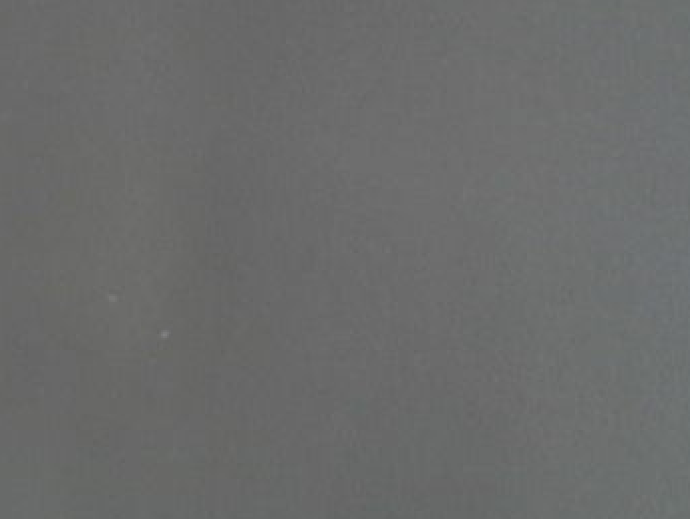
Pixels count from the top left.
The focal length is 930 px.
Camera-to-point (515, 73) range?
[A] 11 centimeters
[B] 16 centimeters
B
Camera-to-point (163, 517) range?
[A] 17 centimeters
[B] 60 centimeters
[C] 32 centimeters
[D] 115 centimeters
A
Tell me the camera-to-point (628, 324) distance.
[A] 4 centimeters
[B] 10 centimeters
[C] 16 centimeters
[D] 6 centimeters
C
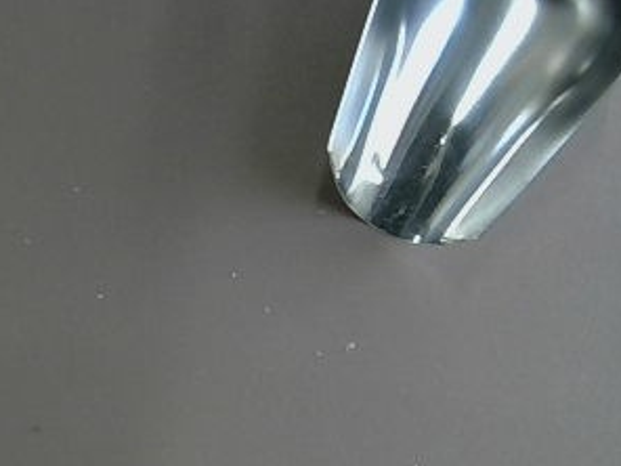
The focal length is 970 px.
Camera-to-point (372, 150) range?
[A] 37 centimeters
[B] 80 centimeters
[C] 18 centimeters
A
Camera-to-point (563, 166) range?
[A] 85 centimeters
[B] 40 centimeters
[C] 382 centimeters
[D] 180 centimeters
B
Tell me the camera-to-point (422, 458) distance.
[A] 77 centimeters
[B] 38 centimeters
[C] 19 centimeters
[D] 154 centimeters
B
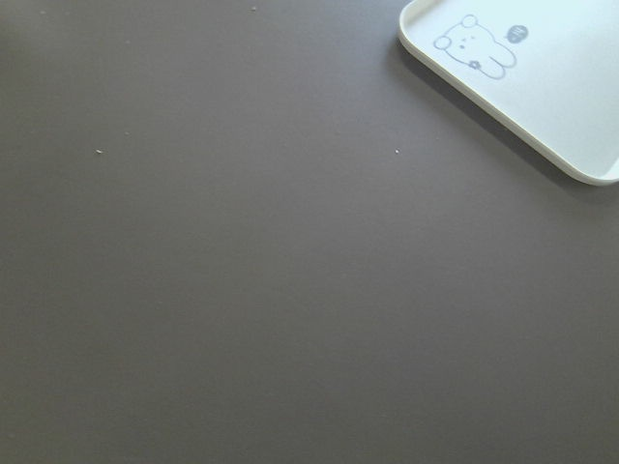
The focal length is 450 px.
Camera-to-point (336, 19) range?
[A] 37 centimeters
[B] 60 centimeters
A
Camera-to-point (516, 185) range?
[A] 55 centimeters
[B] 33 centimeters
B
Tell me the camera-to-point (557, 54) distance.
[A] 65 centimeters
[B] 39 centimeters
B
